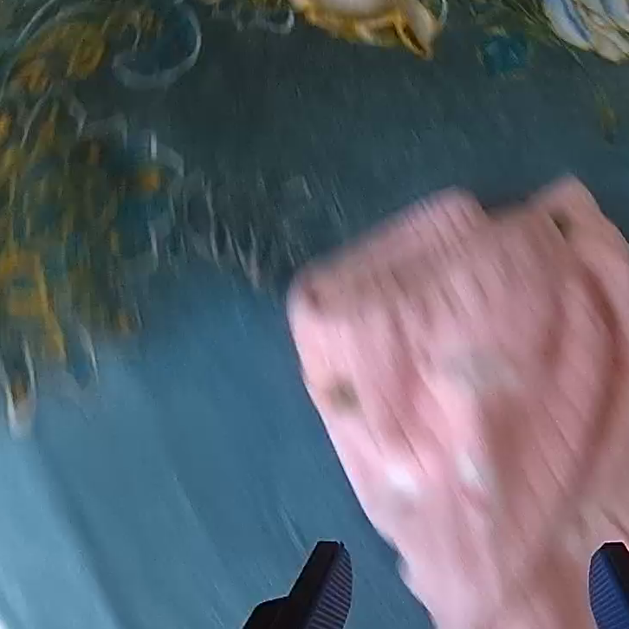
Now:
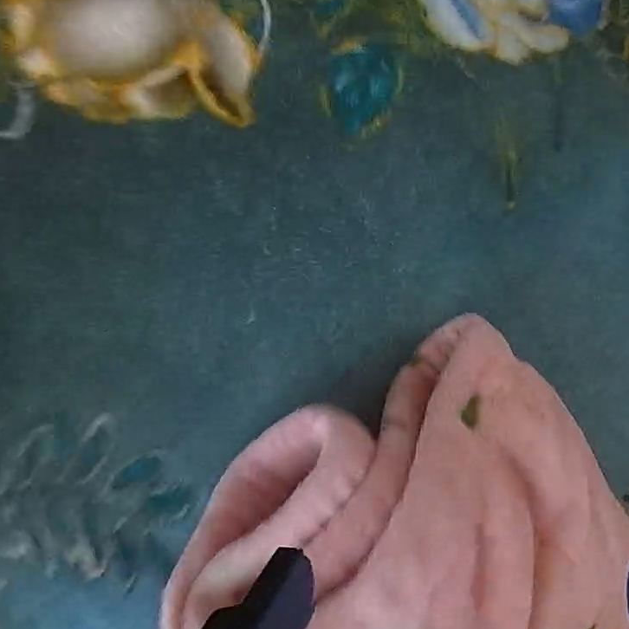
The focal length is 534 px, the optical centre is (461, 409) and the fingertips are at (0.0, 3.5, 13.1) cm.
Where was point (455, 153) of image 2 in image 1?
[567, 103]
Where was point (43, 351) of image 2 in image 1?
[276, 135]
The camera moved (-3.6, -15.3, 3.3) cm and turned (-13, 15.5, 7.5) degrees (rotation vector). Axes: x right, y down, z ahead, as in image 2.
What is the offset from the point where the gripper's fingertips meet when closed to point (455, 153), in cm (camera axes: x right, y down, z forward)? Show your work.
Match in image 1: (567, 103)
Lens distortion: too large to triangulate
Depth ≈ 22.4 cm
Right of the camera ≈ -0.3 cm
Down from the camera ≈ -11.7 cm
From the fingertips = (right, down, depth) - fingertips = (-0.3, -11.7, 22.4) - (0.0, 3.5, 13.1) = (-0.3, -15.2, 9.3) cm
Is that point where the fingertips would close? no
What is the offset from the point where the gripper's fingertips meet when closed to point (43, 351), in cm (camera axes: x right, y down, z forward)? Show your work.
Match in image 1: (276, 135)
Lens distortion: too large to triangulate
Depth ≈ 13.6 cm
Right of the camera ≈ -13.8 cm
Down from the camera ≈ -1.9 cm
From the fingertips = (right, down, depth) - fingertips = (-13.8, -1.9, 13.6) - (0.0, 3.5, 13.1) = (-13.8, -5.4, 0.5) cm
Is that point where the fingertips would close? no
